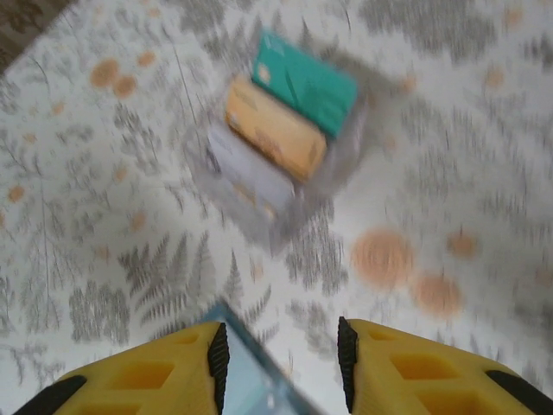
The distance from the camera to the teal card near (321, 92) is 8.7 inches.
Seen from the hand camera, aiming at the teal card near (321, 92) calls for a shift up.
The side of the gripper that the teal card near (321, 92) is on is the right.
